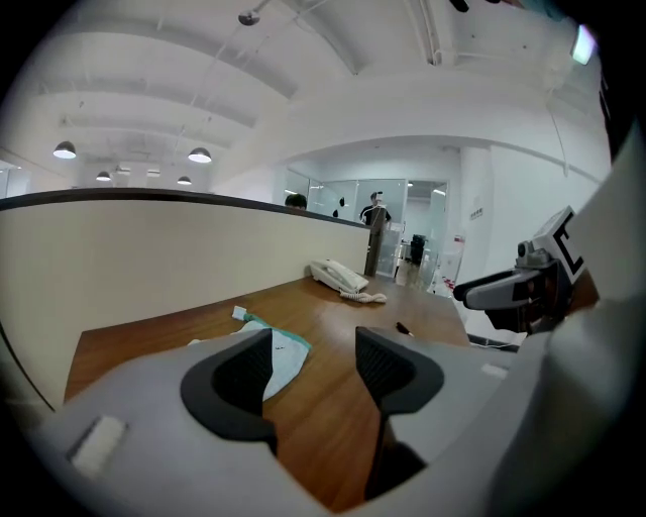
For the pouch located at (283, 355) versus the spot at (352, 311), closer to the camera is the pouch located at (283, 355).
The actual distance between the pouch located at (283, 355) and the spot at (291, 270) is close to 375 mm.
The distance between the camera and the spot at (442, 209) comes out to 2899 mm.
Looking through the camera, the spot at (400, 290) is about 608 mm away.
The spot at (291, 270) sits 571 mm from the camera.
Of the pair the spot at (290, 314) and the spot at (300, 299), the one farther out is the spot at (300, 299).
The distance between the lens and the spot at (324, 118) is 2044 mm.
